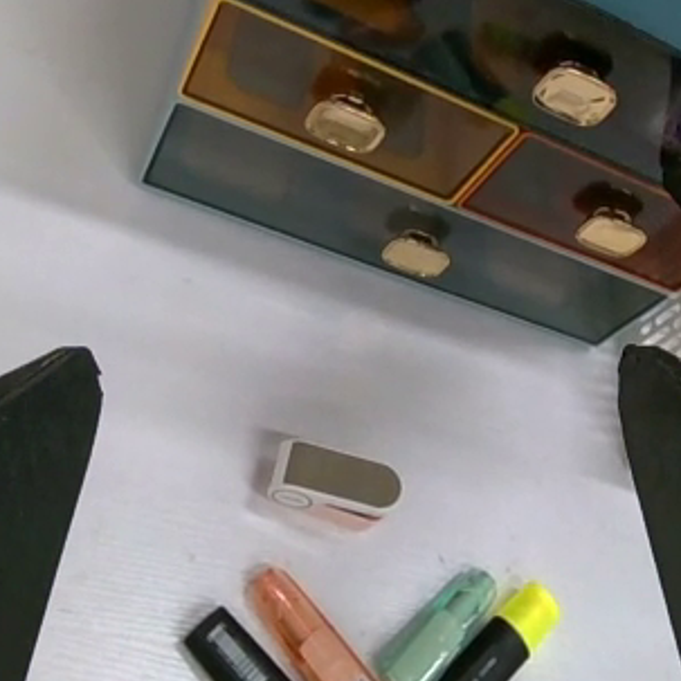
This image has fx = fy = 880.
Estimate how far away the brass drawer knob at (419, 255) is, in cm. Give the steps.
Actual size ≈ 3.7 cm
Edge pixels: (391, 241), (445, 268)
Apparent size = √((445 - 391)² + (268 - 241)²) = 60 px
Depth = focal length × actual size / apparent size = 880 × 3.7 / 60 = 54.3 cm
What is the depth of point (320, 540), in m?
0.450
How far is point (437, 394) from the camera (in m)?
0.533
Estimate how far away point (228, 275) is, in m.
0.506
